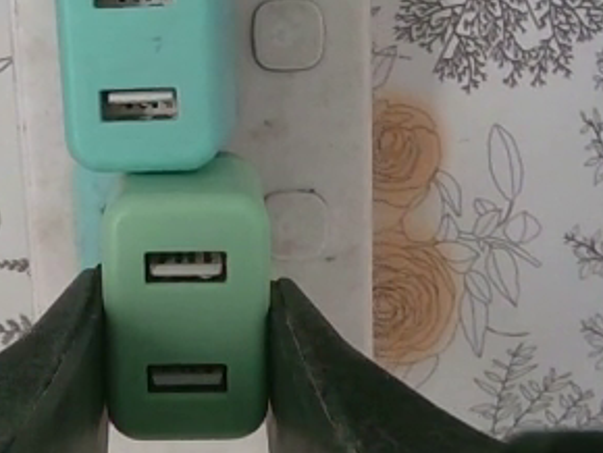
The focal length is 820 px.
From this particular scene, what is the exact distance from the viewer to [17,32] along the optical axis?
0.170 metres

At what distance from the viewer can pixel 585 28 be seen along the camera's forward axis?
21.8 cm

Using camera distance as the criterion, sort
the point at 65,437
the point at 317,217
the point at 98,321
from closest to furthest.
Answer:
the point at 65,437 → the point at 98,321 → the point at 317,217

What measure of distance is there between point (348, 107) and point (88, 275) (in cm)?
7.9

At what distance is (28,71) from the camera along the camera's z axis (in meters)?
0.171

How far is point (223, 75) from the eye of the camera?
0.422 feet

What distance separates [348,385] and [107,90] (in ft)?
0.198

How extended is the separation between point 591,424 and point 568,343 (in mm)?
26

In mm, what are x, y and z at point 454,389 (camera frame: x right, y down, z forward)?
(42, 46, 238)

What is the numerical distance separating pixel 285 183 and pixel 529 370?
0.314 feet

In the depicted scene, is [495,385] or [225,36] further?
[495,385]

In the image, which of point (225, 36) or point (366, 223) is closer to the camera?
point (225, 36)

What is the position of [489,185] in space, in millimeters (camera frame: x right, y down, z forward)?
(49, -11, 225)

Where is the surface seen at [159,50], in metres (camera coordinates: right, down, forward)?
(-0.022, -0.027, 0.123)

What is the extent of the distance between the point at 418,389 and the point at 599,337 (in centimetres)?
5.2

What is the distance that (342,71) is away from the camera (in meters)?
0.188

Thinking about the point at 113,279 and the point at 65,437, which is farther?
the point at 113,279

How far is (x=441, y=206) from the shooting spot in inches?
8.84

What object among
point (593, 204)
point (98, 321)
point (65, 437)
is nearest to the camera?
point (65, 437)

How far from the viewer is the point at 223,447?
0.208 metres

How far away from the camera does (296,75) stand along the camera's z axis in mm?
187

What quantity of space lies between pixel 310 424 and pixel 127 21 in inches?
2.77

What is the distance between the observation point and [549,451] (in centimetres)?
3.6
